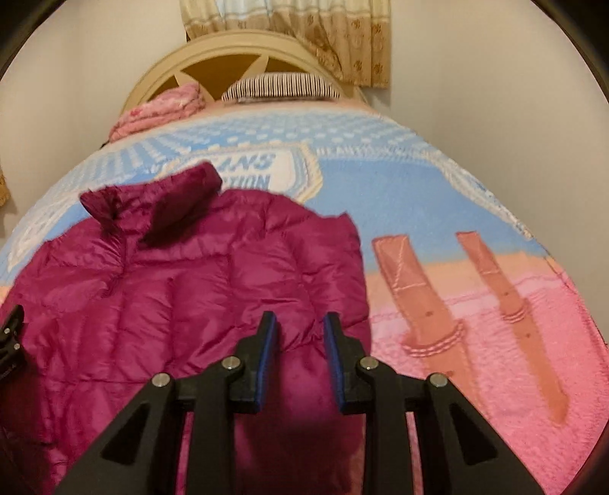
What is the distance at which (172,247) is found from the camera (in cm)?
20.3

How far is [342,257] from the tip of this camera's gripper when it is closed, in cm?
5.7

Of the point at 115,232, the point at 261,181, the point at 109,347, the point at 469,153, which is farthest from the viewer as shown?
the point at 469,153

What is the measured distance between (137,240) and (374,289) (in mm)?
245

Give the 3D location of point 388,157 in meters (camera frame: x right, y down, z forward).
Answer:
(0.186, -0.208, 0.416)

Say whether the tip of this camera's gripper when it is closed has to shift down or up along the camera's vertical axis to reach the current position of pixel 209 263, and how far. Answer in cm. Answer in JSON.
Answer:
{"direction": "up", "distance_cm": 3.4}

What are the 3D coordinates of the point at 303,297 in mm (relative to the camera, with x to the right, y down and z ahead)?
(4, 23, 145)

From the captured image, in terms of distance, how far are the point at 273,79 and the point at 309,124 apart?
0.732m

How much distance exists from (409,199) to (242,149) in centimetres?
35.0

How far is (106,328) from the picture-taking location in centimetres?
13.2

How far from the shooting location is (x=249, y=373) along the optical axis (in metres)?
0.073

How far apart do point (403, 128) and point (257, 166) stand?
67.1 centimetres

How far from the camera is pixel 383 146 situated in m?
0.470

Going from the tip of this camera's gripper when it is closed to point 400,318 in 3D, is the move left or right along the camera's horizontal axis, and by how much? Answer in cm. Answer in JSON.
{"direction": "right", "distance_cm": 8.1}

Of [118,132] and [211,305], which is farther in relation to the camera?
[118,132]

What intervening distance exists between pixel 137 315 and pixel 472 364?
0.264 m

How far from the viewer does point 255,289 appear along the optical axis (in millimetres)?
157

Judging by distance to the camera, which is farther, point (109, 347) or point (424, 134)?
point (424, 134)

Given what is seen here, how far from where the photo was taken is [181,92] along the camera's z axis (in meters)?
1.041

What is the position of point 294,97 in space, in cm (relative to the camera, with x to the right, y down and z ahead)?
(-1.4, -86.3, 102.6)

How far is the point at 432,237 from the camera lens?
24.2 cm

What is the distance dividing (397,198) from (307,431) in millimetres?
302

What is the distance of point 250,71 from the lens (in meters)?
1.127

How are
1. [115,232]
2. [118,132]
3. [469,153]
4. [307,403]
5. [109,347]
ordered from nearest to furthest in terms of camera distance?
1. [307,403]
2. [109,347]
3. [115,232]
4. [118,132]
5. [469,153]

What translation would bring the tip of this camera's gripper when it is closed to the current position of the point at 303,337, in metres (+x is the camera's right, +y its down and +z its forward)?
(0.002, 0.008, 0.000)

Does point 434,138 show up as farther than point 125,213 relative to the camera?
Yes

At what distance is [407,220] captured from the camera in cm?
26.4
